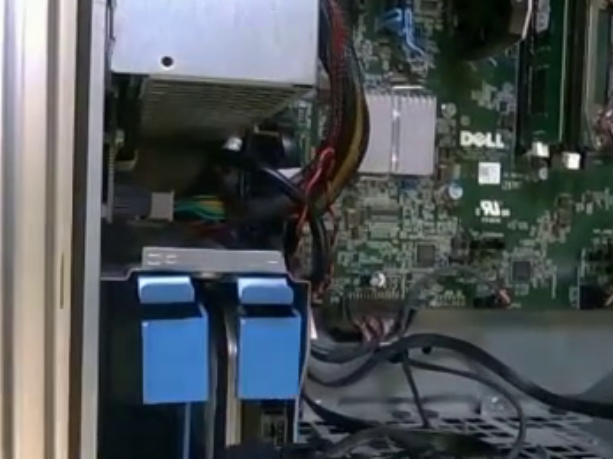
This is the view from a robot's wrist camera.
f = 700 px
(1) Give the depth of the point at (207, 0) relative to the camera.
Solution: 20.5cm
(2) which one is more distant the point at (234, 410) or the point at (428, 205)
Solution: the point at (428, 205)
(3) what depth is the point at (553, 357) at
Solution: 42.5cm
